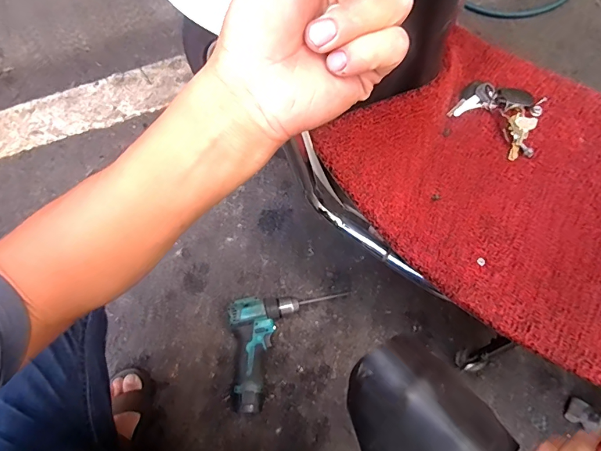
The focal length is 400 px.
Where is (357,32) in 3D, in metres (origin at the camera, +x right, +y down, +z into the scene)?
(0.028, -0.097, 0.199)

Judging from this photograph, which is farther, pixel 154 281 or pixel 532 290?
pixel 154 281

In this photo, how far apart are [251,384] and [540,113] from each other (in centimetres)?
65.0

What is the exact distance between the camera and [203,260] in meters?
0.850

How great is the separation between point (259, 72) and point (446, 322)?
2.424ft

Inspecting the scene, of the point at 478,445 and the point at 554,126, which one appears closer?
the point at 478,445

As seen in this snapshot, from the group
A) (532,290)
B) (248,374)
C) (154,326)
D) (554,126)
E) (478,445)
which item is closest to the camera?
(478,445)

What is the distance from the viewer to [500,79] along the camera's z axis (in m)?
0.637

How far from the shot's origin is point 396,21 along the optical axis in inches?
8.03

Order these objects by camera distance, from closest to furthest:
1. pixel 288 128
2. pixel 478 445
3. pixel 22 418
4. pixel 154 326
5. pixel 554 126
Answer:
1. pixel 288 128
2. pixel 478 445
3. pixel 22 418
4. pixel 554 126
5. pixel 154 326

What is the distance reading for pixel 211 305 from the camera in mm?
820

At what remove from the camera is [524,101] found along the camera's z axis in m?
0.611

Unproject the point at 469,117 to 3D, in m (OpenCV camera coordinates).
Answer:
(0.260, -0.167, 0.615)

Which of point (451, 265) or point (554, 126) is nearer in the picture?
point (451, 265)

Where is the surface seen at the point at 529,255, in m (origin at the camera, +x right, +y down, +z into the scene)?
(0.293, 0.038, 0.515)

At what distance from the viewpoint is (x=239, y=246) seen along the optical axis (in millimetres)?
864

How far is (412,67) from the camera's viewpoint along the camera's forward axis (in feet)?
1.588

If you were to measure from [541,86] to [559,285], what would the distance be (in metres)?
0.322

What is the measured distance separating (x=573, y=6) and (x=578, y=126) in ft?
2.562

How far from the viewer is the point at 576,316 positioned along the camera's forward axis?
471 millimetres

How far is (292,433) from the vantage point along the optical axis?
727 mm

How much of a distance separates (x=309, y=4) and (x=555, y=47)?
112.8 centimetres

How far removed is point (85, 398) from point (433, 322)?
2.040ft
